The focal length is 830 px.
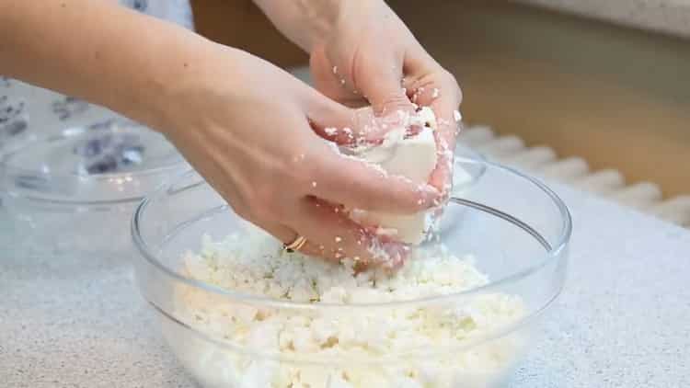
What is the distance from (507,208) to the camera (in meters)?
0.74

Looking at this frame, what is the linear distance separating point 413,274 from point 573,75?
0.74 metres

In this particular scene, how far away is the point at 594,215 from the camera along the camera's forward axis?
92cm

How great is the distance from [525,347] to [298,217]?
18 cm

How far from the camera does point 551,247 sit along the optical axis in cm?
65

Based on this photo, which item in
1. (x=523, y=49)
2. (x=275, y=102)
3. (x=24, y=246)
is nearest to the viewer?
(x=275, y=102)

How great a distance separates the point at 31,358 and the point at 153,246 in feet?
0.44

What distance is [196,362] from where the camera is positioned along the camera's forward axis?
1.85 ft

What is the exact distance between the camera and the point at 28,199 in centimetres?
89

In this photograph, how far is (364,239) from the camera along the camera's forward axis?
557mm

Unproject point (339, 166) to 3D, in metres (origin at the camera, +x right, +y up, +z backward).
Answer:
(0.00, 0.02, -0.50)

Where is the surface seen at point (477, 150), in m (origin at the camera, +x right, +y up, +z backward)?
(0.20, 0.06, -1.23)

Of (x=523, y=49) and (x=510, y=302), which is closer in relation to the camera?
(x=510, y=302)

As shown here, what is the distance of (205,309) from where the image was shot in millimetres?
553

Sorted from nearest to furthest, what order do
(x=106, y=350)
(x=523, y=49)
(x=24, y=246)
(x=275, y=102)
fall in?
(x=275, y=102), (x=106, y=350), (x=24, y=246), (x=523, y=49)

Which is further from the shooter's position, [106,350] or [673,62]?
[673,62]

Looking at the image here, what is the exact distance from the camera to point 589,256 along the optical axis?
829mm

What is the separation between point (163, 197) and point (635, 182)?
0.76 m

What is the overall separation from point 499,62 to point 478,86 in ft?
0.20

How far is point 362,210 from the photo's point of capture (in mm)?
529

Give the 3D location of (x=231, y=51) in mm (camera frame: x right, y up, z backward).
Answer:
(-73, 92, -536)

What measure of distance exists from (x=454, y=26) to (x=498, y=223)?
0.77m

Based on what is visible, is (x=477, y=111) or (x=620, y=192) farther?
(x=477, y=111)
